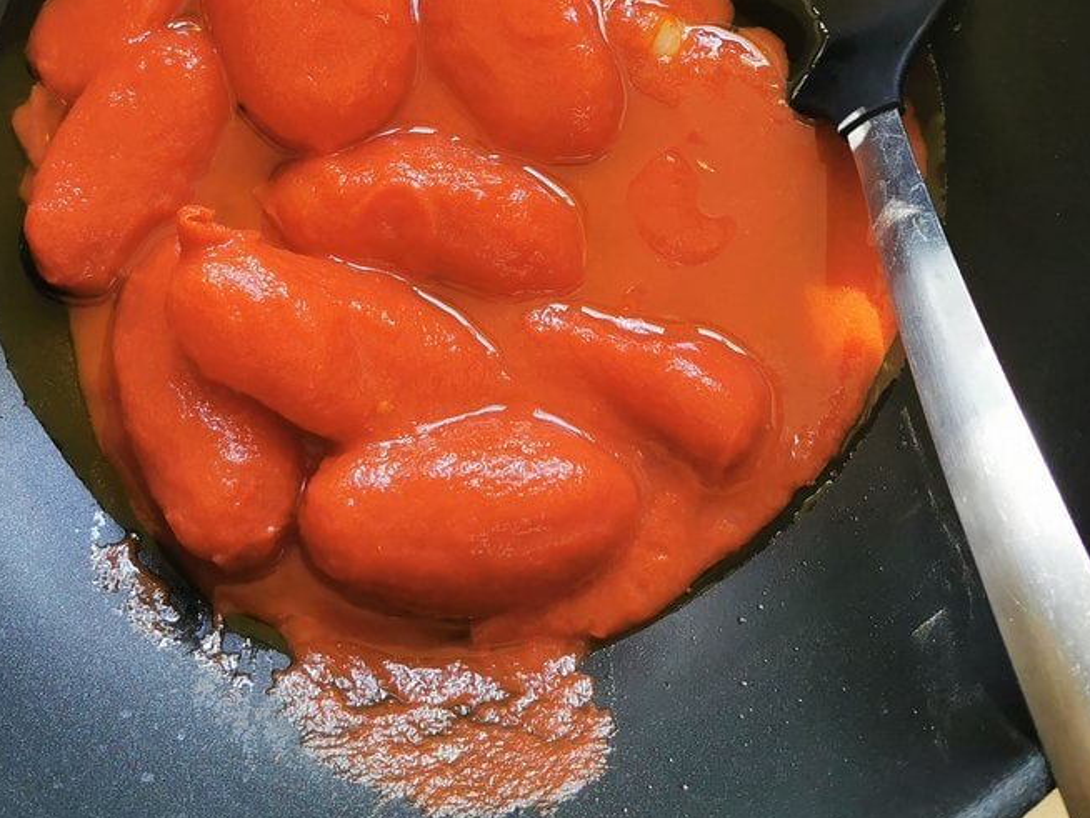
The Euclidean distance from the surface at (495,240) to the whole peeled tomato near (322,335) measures 38 mm.
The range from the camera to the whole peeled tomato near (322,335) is 363 mm.
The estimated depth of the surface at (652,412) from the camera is 376 mm.
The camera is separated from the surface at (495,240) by 376 mm.
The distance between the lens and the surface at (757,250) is 387 mm.
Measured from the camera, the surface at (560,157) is 387 mm away.
